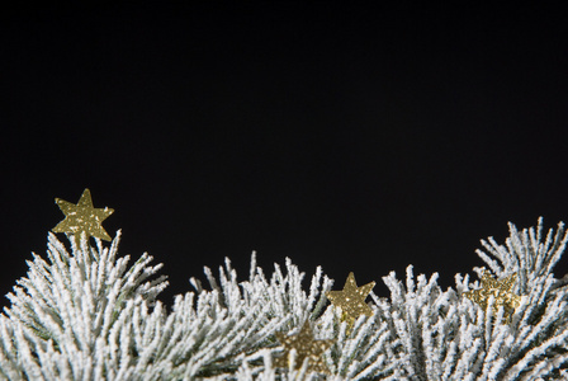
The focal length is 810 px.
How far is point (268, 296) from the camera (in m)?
0.493
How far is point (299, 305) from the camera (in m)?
0.479
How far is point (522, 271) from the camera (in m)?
0.518
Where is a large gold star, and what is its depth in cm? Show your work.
Location: (83, 217)
Opposite edges: (57, 205), (109, 236)
Apparent span = sqrt((109 - 57)**2 + (236 - 205)**2) = 61 px
Actual span ~ 3.8 cm
Distance = focal length * actual span / apparent span = 810 * 3.8 / 61 = 50.5 cm
